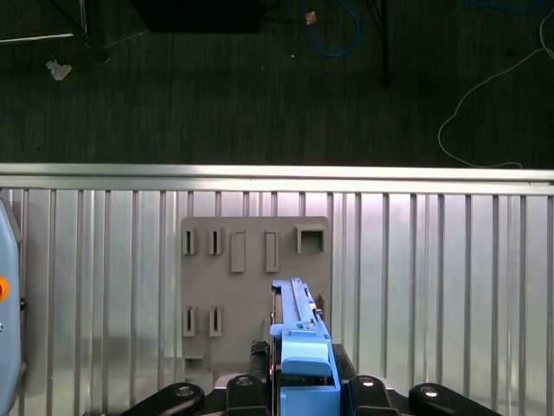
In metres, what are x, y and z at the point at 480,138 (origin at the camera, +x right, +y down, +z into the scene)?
(0.793, -0.288, 1.322)

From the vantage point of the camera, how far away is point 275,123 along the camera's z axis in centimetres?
131.3

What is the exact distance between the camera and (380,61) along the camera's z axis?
1319mm

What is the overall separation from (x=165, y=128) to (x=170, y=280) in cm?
96.4

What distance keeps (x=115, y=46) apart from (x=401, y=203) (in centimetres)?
131.1

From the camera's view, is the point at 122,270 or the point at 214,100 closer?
the point at 122,270

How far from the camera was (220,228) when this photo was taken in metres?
0.47

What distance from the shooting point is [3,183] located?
0.49 m

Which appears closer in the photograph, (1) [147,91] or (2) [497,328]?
(2) [497,328]

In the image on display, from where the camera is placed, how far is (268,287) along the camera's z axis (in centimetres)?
47.6

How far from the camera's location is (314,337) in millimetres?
127

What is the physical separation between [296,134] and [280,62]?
0.937 ft

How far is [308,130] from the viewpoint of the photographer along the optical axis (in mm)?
1314

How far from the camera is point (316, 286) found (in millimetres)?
476

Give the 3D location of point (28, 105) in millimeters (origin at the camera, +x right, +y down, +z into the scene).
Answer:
(-963, -413, 1308)

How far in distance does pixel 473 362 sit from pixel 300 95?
107.6 centimetres

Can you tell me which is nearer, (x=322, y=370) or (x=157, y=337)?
(x=322, y=370)

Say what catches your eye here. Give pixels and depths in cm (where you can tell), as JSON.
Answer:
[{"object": "disk", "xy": [299, 333]}, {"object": "grey moulded plate", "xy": [256, 282], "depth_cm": 47.6}]
